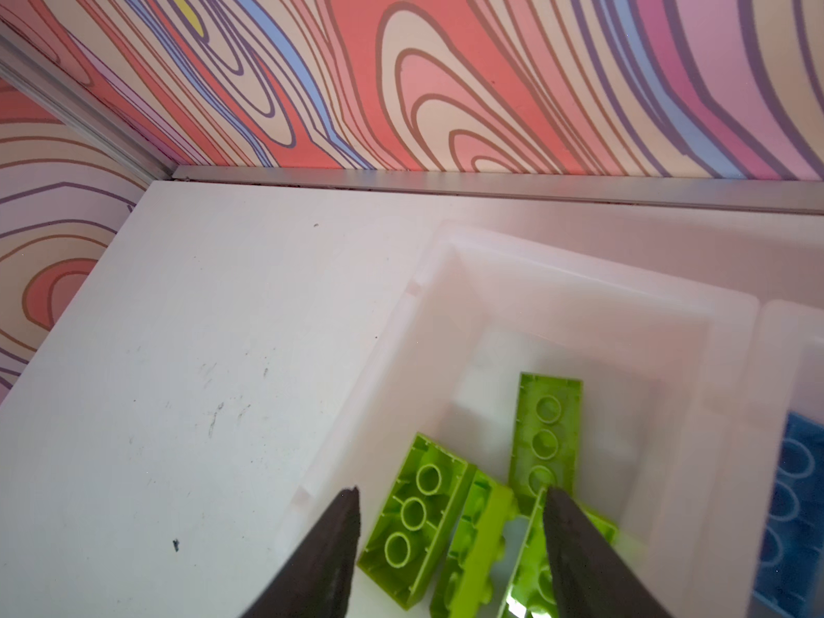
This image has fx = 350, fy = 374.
<question>In the image, to point at the green bin seen at (588, 291), up or down for the end effector?</question>
<answer>Up</answer>
<question>Is the gripper more to the left than the blurred green brick seen at (529, 571) is? Return a boolean.</question>
<answer>True</answer>
<question>What is the distance between the camera and the green bin seen at (588, 291)? Report lengths in mm.</question>
<answer>135 millimeters</answer>
<question>Self-check: in my camera frame, up or down to aim at the blurred green brick seen at (529, 571)?</question>
<answer>Down</answer>
<question>How far is the blurred green brick seen at (529, 571) beyond where the jaws currently end, along the gripper axis? Report lengths in mm.</question>
<answer>24 millimeters</answer>
<question>How far laterally do the gripper fingers have to travel to be aligned with the green bin seen at (588, 291)? Report lengths in mm.</question>
<answer>56 millimeters to the right</answer>
